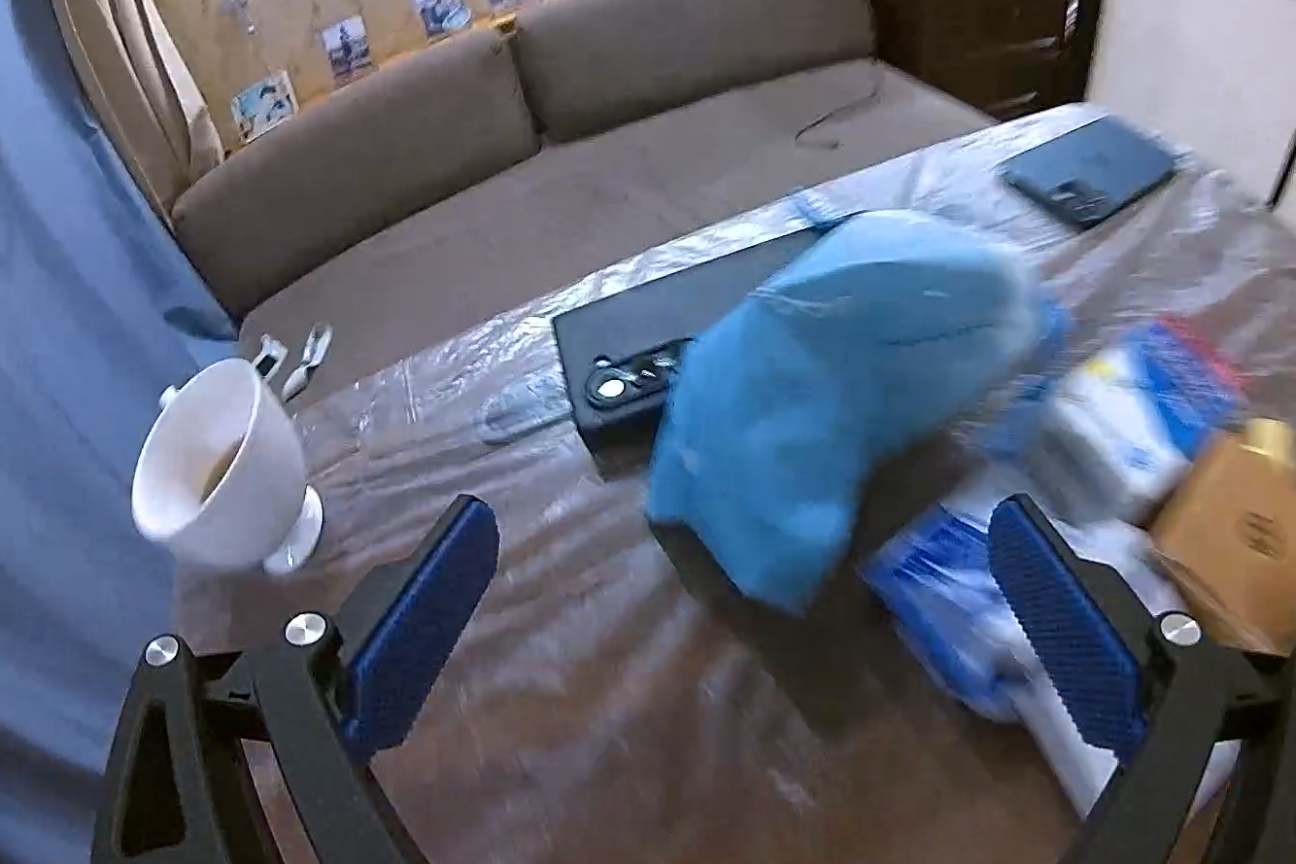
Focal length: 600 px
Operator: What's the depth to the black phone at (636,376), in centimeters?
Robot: 23.8 cm
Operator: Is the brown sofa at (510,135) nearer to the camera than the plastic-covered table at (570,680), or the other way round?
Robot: The plastic-covered table
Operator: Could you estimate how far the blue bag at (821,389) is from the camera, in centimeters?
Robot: 16.8 cm
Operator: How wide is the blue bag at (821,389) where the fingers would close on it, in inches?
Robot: 2.7 in
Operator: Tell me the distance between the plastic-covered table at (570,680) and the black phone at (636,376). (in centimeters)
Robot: 12.0 cm
